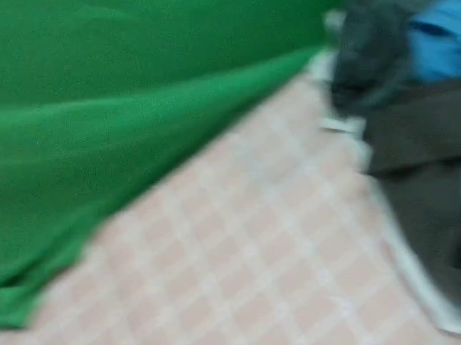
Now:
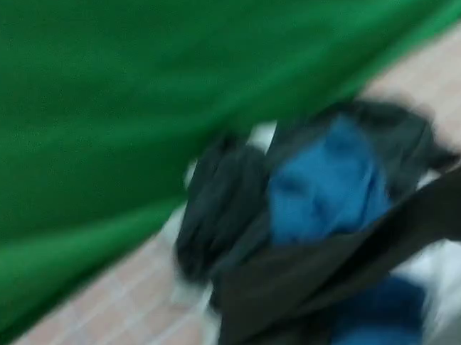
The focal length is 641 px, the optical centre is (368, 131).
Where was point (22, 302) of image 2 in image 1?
[197, 127]
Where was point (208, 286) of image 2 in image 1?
[354, 120]
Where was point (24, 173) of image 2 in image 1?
[194, 16]
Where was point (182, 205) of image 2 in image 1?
[325, 48]
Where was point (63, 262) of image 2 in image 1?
[229, 95]
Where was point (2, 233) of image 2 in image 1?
[179, 68]
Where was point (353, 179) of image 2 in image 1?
out of view
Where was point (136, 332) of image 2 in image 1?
[295, 157]
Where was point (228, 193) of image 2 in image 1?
[371, 36]
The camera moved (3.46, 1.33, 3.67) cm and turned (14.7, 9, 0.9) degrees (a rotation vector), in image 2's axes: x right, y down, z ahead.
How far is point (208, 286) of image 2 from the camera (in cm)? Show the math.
Same point in image 1: (354, 120)
Lens distortion: small
Corrected for the turn = (354, 120) rotated by (-14.7, -9, -0.9) degrees = (251, 290)
Disparity in x = 251 - 208 = 43 px
Pixels from centre = 251 - 368 = -117 px
Depth = (focal length × move right - pixels from centre × move ahead) / disparity = (641 × 3.46 - (-117) × 3.67) / 43 = (2217.86 - (-429.39)) / 43 = 2647.25 / 43 = 61.6 cm
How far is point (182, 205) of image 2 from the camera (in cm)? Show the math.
Same point in image 1: (325, 48)
Lens distortion: small
Corrected for the turn = (325, 48) rotated by (-14.7, -9, -0.9) degrees = (221, 215)
Disparity in x = 221 - 182 = 39 px
Pixels from centre = 221 - 368 = -147 px
Depth = (focal length × move right - pixels from centre × move ahead) / disparity = (641 × 3.46 - (-147) × 3.67) / 39 = (2217.86 - (-539.49)) / 39 = 2757.35 / 39 = 70.7 cm
